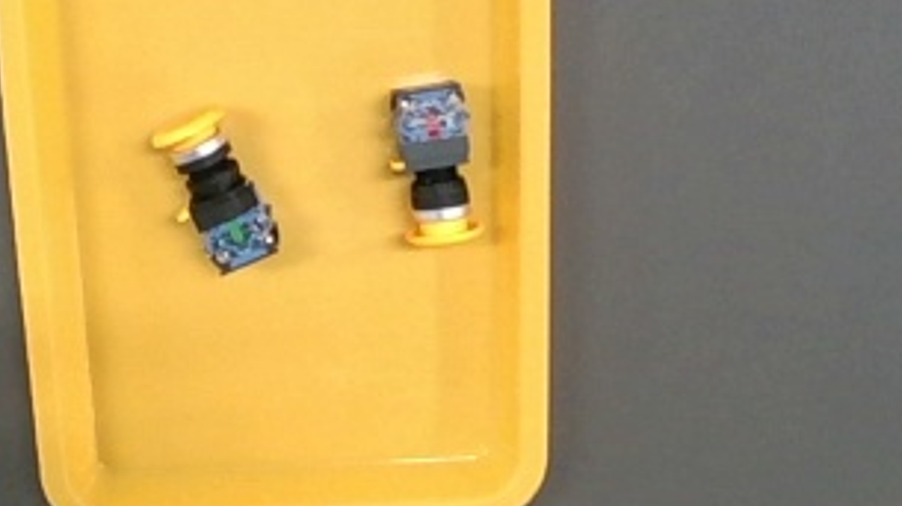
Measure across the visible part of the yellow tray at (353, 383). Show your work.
Real span ≈ 26.5 cm
Edge pixels: (16, 215), (548, 193)
Span in the image = √((548 − 16)² + (215 − 193)²) = 532 px
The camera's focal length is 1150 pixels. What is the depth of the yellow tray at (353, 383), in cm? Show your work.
Distance = focal length × real span ÷ span in the image = 1150 × 26.5 ÷ 532 = 57.3 cm
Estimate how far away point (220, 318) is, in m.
0.608
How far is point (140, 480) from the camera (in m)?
0.626
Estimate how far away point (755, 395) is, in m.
0.617
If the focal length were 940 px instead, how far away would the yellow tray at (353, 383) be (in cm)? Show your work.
Distance = focal length × real span ÷ span in the image = 940 × 26.5 ÷ 532 = 46.8 cm
